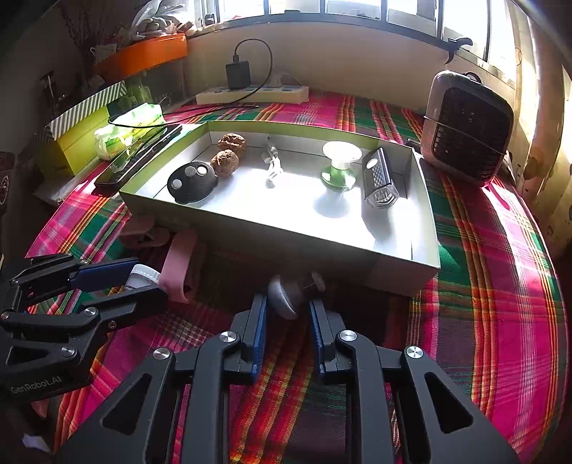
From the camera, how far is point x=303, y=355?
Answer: About 107 millimetres
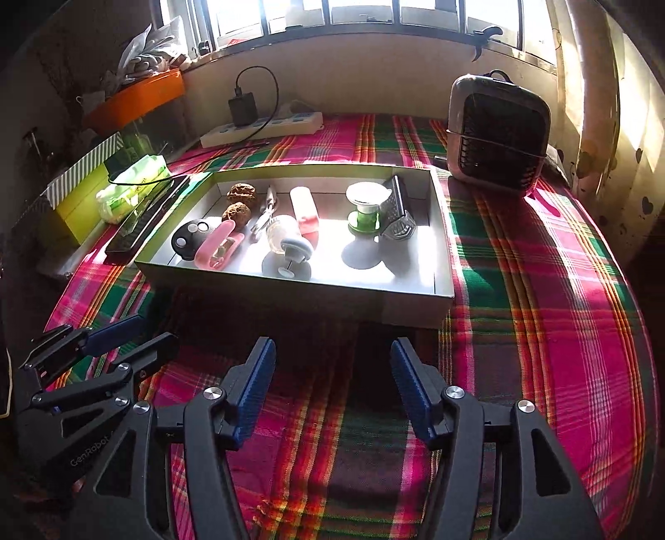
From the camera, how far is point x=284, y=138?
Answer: About 396 millimetres
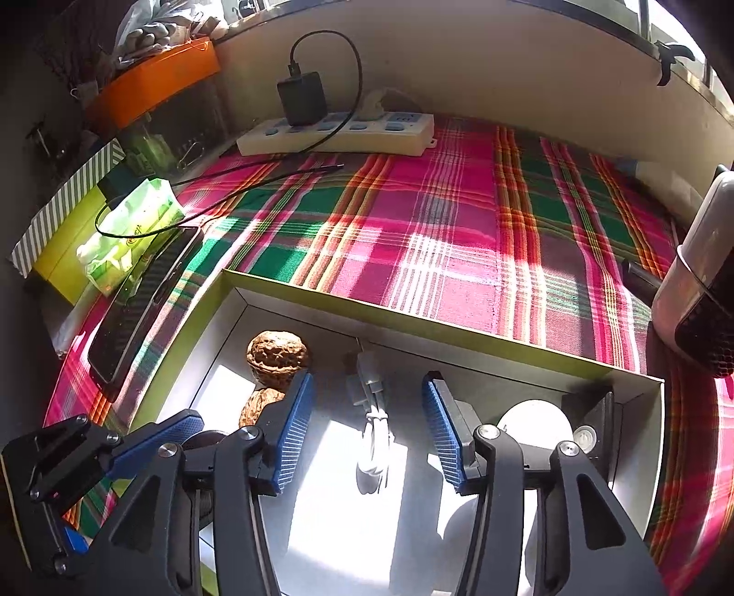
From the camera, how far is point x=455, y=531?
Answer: About 89 millimetres
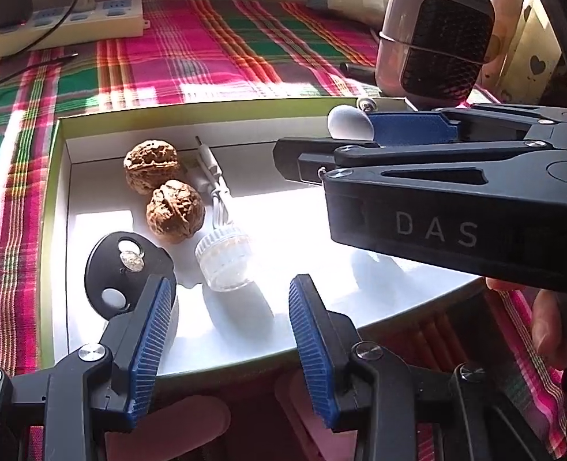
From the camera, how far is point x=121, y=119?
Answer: About 176 millimetres
